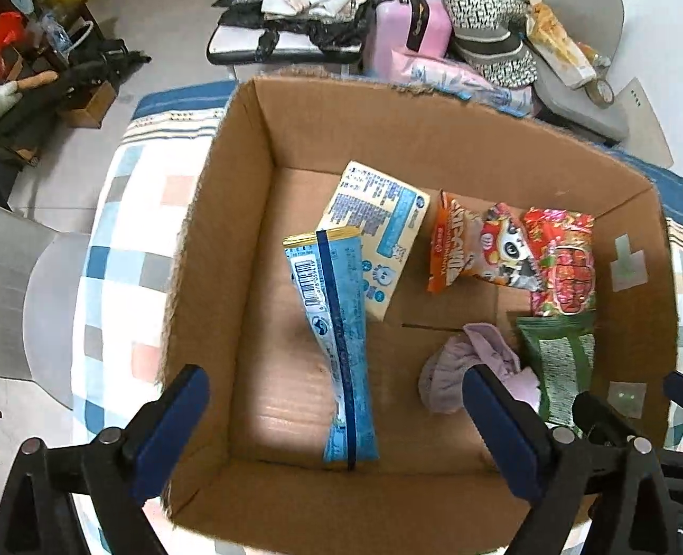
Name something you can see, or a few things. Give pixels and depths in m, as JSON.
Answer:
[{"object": "open cardboard box", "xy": [236, 209], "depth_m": 0.190}, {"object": "pink suitcase", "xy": [411, 27], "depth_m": 0.681}, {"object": "red bag", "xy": [564, 257], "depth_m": 0.226}, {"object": "yellow tissue pack", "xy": [378, 236], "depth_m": 0.198}, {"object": "blue packet", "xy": [339, 336], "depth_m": 0.176}, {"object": "green bag", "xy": [561, 363], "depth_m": 0.185}]

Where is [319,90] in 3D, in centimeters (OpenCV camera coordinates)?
(-1.2, -10.9, 16.7)

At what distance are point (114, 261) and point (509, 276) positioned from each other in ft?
1.04

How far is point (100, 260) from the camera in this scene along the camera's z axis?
0.23 metres

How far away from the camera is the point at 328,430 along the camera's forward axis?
8.52 inches

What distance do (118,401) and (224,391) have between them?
0.11m

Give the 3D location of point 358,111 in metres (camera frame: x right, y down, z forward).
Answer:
(0.011, -0.102, 0.181)

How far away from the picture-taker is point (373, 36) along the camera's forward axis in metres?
0.73

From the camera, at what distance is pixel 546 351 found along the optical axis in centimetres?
19.2

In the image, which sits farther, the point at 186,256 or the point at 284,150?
the point at 284,150

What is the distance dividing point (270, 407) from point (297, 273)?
0.351 ft

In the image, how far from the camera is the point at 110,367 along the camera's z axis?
8.54 inches

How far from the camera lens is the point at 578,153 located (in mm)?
173

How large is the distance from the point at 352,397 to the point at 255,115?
184mm

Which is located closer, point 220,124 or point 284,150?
point 220,124

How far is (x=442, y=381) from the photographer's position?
0.653ft

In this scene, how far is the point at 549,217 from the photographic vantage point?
232 millimetres

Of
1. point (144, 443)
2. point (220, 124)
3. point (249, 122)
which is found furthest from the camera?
point (249, 122)
